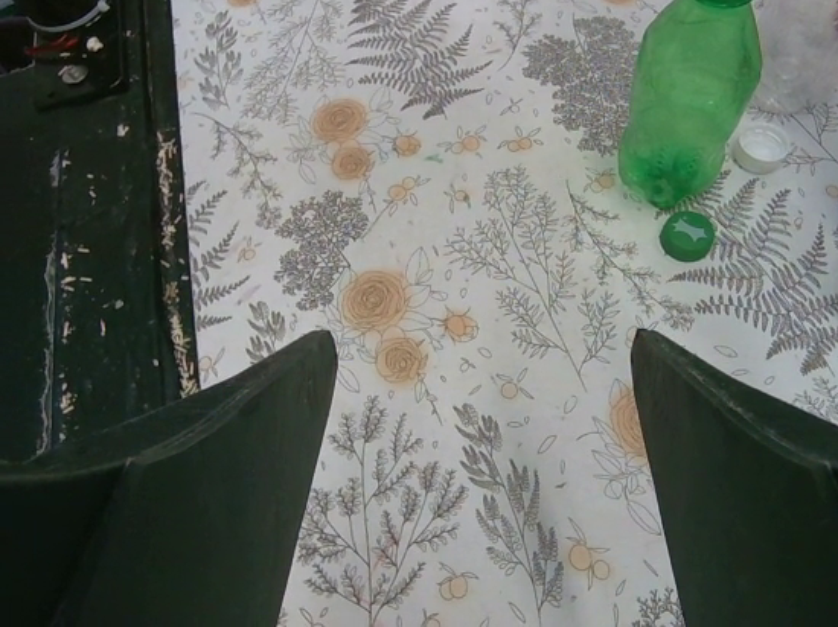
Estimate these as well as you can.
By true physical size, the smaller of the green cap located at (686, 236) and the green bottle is the green cap.
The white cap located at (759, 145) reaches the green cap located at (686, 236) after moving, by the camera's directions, 5.7 centimetres left, 6.0 centimetres down and 2.9 centimetres back.
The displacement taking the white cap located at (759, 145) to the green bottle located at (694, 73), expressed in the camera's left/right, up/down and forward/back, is 7.6 centimetres left, 1.2 centimetres up and 10.1 centimetres back.
